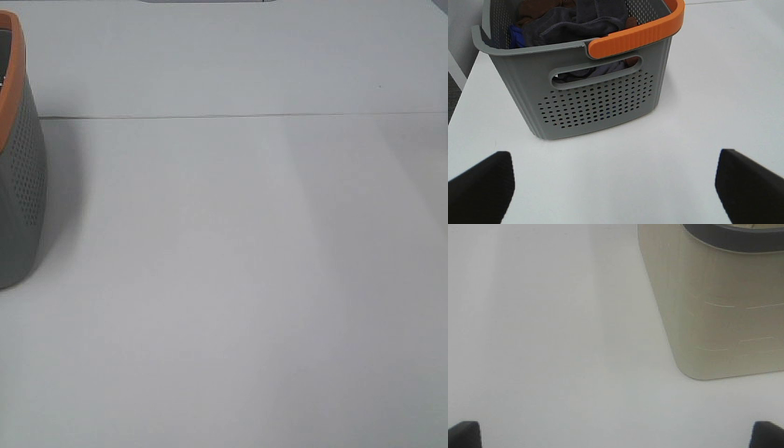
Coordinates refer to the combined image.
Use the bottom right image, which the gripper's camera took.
* **the beige bin at (734,318) depth along approach from the fingertips:** 0.215m
* **the beige bin at (734,318) lateral offset from jaws:** right: 0.116m
